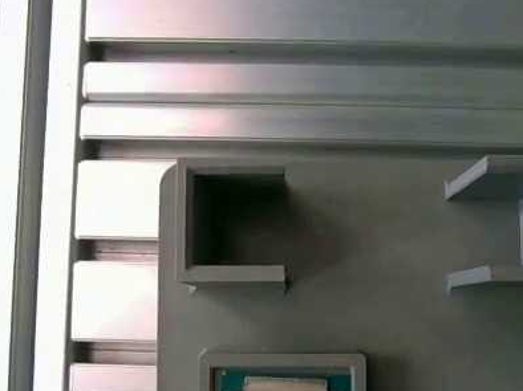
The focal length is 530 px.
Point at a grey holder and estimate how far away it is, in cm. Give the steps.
Position in the image: (214, 188)
Endpoints: (230, 165), (230, 285)
Span in the image = 285 - 165 = 120 px
Physical span ≈ 3.8 cm
Depth = focal length × physical span / span in the image = 530 × 3.8 / 120 = 16.8 cm
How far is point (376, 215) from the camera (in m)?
0.20
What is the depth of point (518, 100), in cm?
20.3
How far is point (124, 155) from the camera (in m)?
0.21
